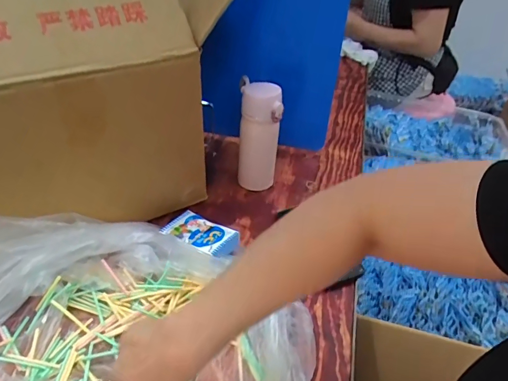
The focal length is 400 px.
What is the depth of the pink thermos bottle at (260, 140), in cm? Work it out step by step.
Edge pixels: (261, 82), (259, 191)
Physical size ~ 19.8 cm
Size in the image = sqrt((261 - 259)**2 + (191 - 82)**2) = 109 px
Distance = focal length * physical size / size in the image = 400 * 19.8 / 109 = 72.7 cm
